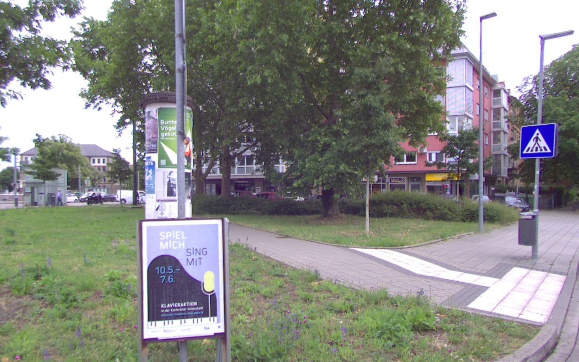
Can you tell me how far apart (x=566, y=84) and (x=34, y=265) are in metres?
50.6

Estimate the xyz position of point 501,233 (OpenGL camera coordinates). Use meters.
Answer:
(8.16, -1.97, -16.47)

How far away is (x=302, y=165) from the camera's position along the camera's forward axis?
17.5 meters

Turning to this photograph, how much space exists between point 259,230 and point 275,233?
1.41 metres

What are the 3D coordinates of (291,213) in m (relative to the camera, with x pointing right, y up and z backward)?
(0.10, -1.96, -25.12)

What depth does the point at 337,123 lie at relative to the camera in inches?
704

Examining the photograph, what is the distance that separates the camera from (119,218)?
71.9ft

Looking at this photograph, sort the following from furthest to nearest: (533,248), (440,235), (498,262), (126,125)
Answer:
(126,125)
(440,235)
(533,248)
(498,262)

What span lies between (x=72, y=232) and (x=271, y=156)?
50.7 ft

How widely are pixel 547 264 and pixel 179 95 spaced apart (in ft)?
30.6

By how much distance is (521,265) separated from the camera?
9.09 meters

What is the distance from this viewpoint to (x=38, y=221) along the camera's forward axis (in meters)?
20.4

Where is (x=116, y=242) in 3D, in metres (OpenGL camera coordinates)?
(-4.94, -1.68, -11.08)

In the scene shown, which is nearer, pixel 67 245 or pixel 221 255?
pixel 221 255

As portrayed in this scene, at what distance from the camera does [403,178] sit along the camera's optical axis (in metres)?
44.7

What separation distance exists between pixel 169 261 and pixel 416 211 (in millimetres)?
17832

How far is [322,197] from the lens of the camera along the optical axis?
22144 millimetres

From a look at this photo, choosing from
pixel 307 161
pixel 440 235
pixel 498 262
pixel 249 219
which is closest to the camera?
pixel 498 262

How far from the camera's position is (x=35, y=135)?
30143 millimetres

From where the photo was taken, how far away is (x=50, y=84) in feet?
18.7

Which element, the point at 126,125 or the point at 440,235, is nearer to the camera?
the point at 440,235

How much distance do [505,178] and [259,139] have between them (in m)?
46.2

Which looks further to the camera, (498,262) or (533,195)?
(533,195)
